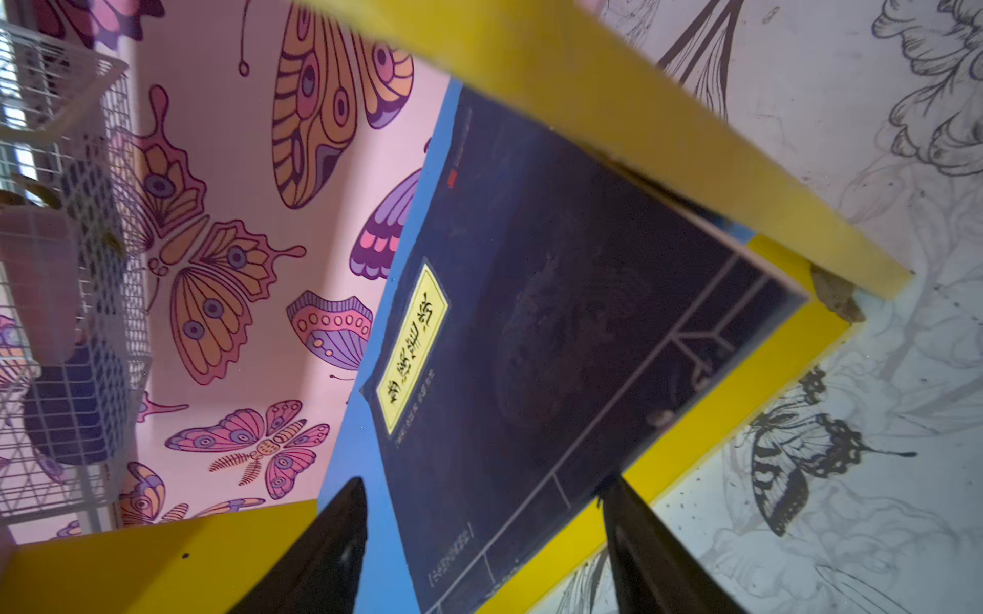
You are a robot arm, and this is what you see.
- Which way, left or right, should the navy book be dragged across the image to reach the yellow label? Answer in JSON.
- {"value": "left"}
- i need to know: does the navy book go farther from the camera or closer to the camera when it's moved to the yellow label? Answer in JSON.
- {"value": "farther"}
